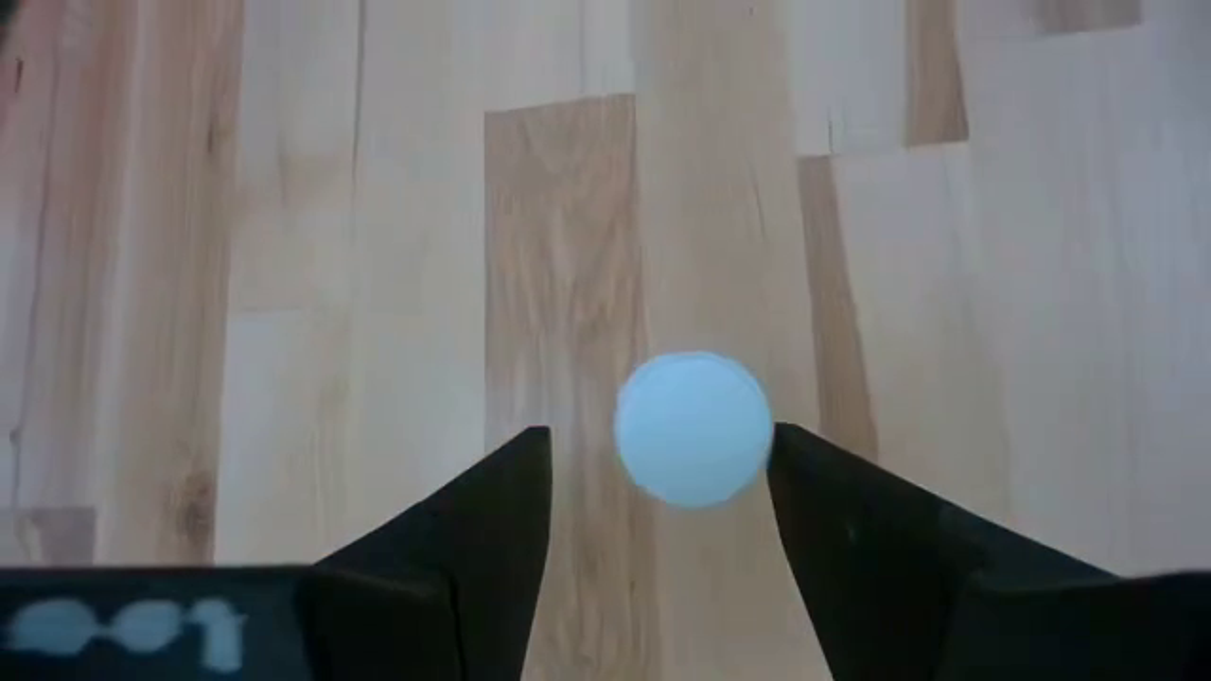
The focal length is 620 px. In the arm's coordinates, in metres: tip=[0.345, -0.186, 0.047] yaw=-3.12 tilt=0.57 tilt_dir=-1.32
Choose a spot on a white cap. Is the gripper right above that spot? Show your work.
White cap: at (695, 428)
Where the gripper would land: (667, 455)
Offset right in the picture ≈ 0.005 m
Offset up in the picture ≈ 0.005 m
Picture right, in the arm's axes = (cos(yaw), sin(yaw)) = (cos(-3.12), sin(-3.12)) = (-1.000, -0.022)
Picture up, in the arm's axes = (-sin(yaw), cos(yaw)) = (0.022, -1.000)
Move = offset right * picture right + offset up * picture up = 0.005 * (-1.000, -0.022) + 0.005 * (0.022, -1.000) = (-0.005, -0.005) m
New position = tip + move = (0.345, -0.186) + (-0.005, -0.005) = (0.340, -0.191) m
Length of the move = sqrt((-0.005)^2 + (-0.005)^2) = 0.007 m
Lined up (within 0.02 m)? 0.007 < 0.02, so yes
